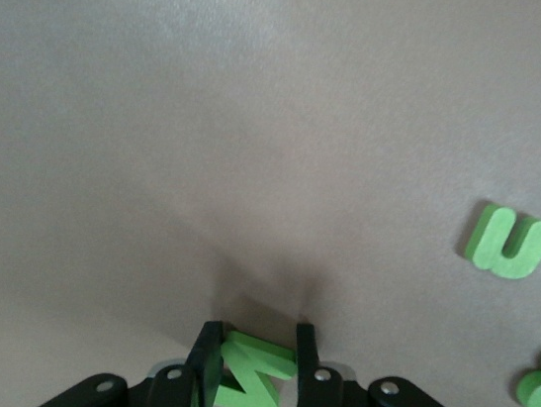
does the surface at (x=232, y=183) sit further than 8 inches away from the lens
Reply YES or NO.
NO
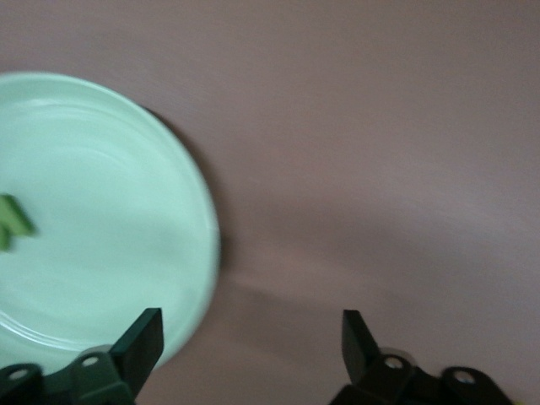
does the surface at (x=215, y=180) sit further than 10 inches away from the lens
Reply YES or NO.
NO
